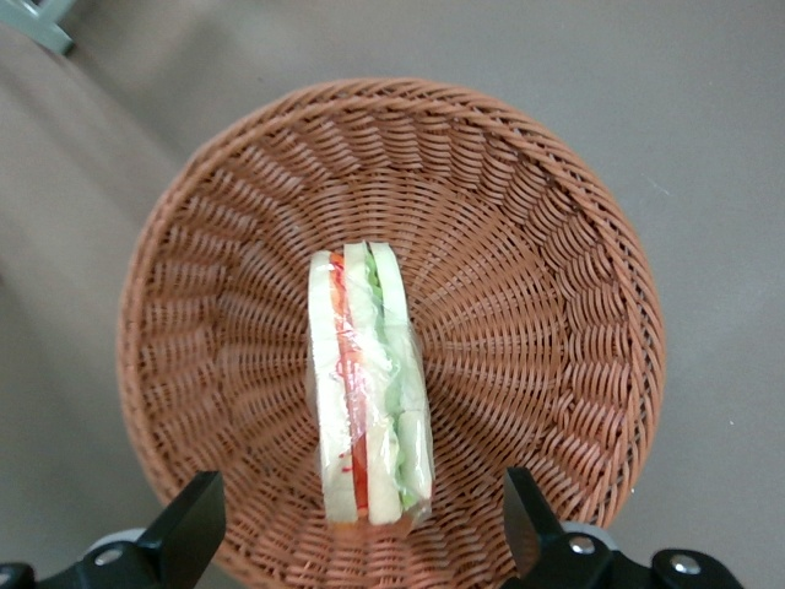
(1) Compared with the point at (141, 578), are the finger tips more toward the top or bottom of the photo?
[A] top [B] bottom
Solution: A
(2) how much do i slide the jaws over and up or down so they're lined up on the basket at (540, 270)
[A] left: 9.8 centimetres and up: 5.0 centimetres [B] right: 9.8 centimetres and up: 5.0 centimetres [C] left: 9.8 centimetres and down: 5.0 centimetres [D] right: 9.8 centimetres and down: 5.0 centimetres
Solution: B
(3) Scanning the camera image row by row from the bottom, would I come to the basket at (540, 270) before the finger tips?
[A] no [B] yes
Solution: A
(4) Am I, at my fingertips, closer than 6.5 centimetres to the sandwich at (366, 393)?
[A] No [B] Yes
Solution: B
